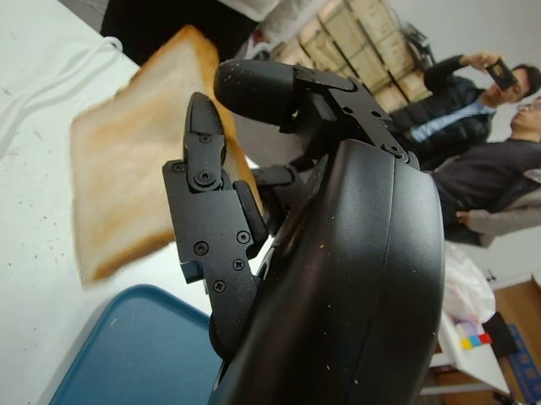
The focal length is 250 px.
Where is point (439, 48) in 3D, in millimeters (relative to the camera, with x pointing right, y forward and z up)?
(1654, 2316, 1388)

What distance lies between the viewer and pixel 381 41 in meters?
2.390

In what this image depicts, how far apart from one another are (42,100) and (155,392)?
1.000 feet

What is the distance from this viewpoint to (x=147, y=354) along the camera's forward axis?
22.0cm

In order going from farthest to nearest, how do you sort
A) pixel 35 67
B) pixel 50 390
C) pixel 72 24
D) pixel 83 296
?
pixel 72 24 → pixel 35 67 → pixel 83 296 → pixel 50 390

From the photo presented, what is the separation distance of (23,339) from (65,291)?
0.040 meters

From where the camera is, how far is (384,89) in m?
2.594

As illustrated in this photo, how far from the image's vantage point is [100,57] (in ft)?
1.135

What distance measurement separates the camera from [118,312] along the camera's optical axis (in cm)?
22.0

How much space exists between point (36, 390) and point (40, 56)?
332 mm

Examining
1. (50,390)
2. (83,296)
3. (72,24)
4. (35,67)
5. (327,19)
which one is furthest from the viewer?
(327,19)

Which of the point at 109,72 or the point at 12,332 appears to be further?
the point at 109,72

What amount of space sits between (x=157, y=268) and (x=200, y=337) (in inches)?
3.31

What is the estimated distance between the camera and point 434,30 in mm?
2280

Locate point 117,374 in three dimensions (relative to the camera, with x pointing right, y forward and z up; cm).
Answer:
(-11.4, 19.9, -14.0)

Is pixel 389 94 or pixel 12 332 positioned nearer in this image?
pixel 12 332

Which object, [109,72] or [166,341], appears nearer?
[166,341]

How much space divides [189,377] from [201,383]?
0.015m

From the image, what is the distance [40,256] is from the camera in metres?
0.201

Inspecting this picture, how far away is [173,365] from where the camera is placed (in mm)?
231

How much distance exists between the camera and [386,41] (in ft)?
7.839

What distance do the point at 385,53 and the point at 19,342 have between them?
304.1 centimetres

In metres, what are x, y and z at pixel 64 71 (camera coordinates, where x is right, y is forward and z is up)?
(-0.234, 0.297, 0.151)
